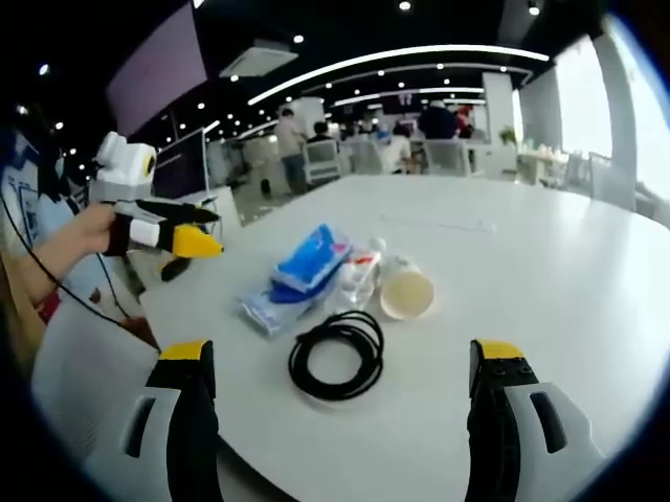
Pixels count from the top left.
### If you measured from the camera, how much farther would the spot at (501, 251) be than the spot at (453, 321) in inches? Round it.
Around 4 inches deeper.

### The spot at (459, 338) is how far from the camera in inches? Round it.
Somewhere near 9 inches.

### Which of these two is further from the camera: the spot at (501, 359), the spot at (399, 107)?
The spot at (399, 107) is further away.

### How much distance separates the camera from the spot at (460, 325) in inches? Round it.
It's roughly 10 inches from the lens.

### Find the distance between the spot at (313, 170) and the camera. Answer in inches. Round it.
About 111 inches from the camera.

### Please determine how far apart the spot at (399, 107) and the spot at (460, 325) are. Answer in inches. Round it.
Looks like 130 inches.

### How far would I have to move to get from the spot at (313, 170) to the spot at (501, 359) in a straight line in inches? Round it.
Approximately 117 inches.

